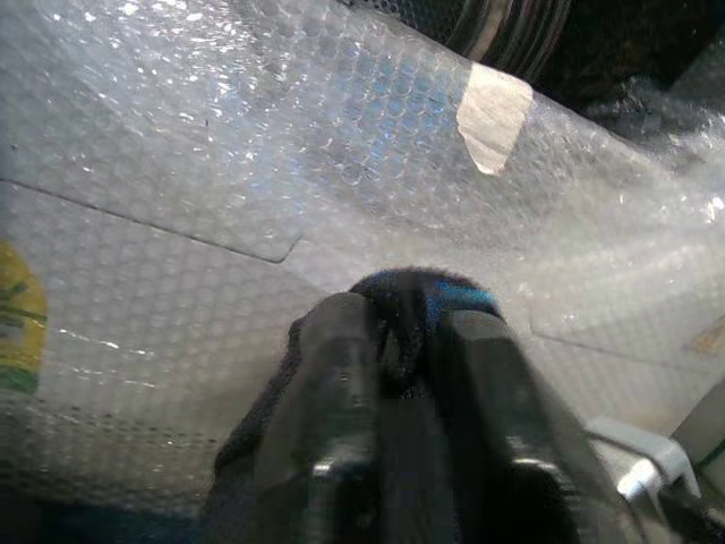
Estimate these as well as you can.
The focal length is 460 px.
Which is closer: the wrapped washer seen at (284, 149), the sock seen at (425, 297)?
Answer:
The sock sits closer.
